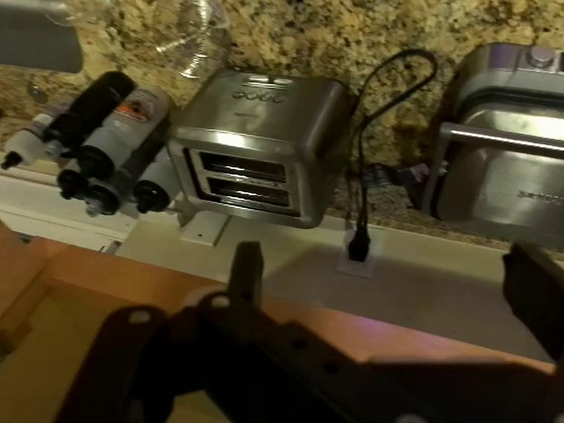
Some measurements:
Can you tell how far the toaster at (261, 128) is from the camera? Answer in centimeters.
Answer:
68.7 centimeters
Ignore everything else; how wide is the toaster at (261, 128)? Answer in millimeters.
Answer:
305 millimeters
